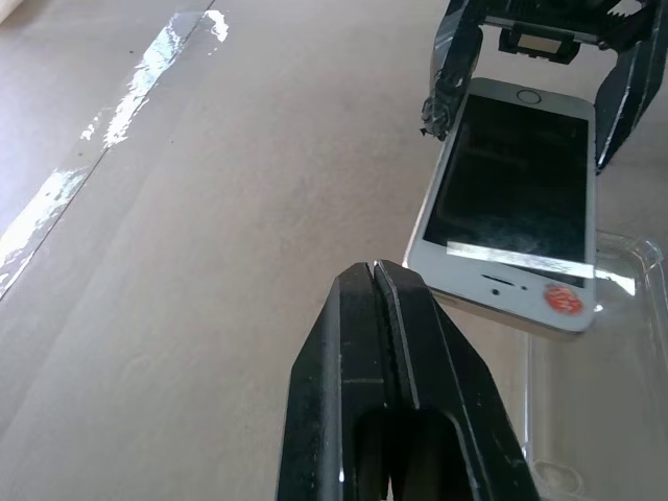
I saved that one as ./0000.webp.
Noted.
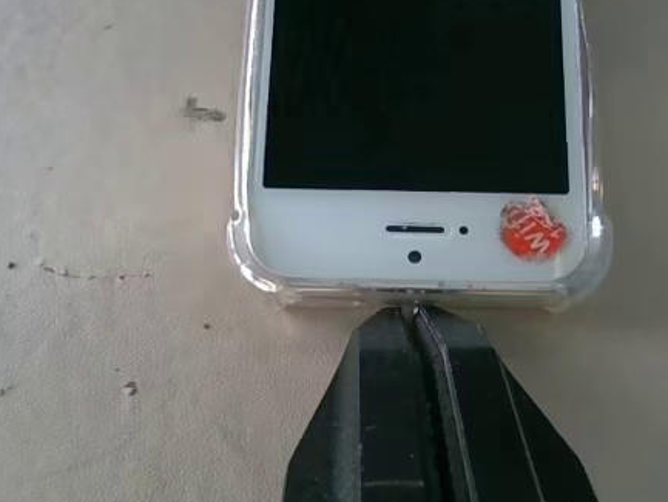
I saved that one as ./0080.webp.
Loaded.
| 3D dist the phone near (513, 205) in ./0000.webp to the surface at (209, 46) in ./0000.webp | 281 mm |
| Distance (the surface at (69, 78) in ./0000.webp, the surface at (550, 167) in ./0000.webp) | 326 mm |
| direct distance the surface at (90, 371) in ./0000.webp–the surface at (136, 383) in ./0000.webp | 21 mm |
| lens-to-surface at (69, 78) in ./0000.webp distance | 299 mm |
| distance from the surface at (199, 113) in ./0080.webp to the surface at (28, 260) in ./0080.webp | 40 mm |
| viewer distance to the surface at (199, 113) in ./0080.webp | 113 mm |
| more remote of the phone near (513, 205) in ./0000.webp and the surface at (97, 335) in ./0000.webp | the surface at (97, 335) in ./0000.webp |
